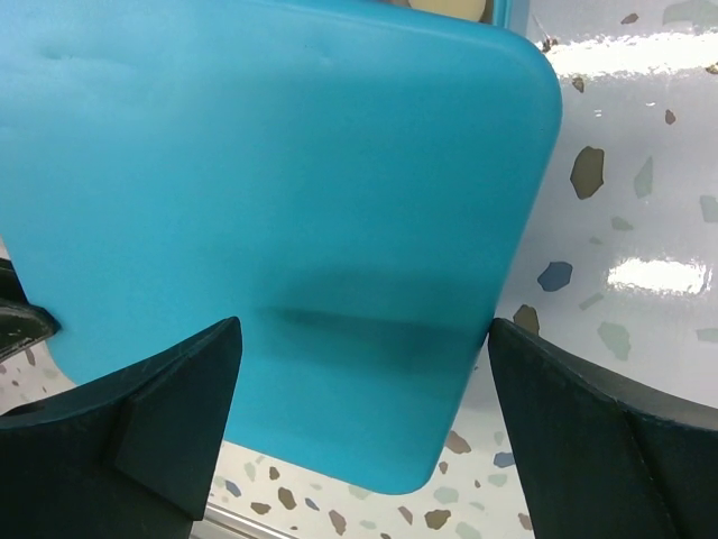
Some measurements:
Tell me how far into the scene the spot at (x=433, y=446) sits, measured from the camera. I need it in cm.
16.5 cm.
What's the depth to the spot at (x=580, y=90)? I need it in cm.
It's about 17.0 cm away.
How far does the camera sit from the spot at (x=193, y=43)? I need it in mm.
Roughly 119 mm from the viewpoint.
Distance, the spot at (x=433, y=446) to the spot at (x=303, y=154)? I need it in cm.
It comes to 11.4 cm.
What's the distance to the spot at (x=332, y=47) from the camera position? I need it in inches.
4.4 in or so.
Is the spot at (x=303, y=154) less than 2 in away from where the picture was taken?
no
